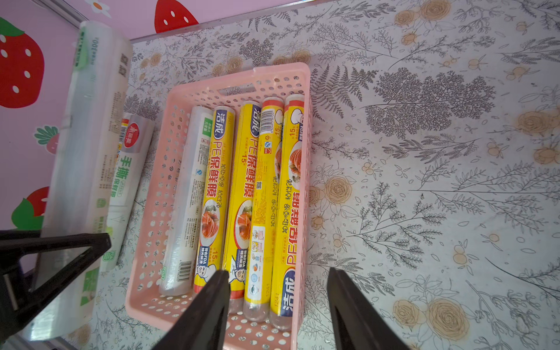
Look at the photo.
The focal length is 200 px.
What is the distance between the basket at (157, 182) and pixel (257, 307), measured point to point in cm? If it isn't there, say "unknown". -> 24.2
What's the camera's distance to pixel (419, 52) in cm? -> 30.3
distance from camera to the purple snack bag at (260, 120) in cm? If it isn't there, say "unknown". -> unknown
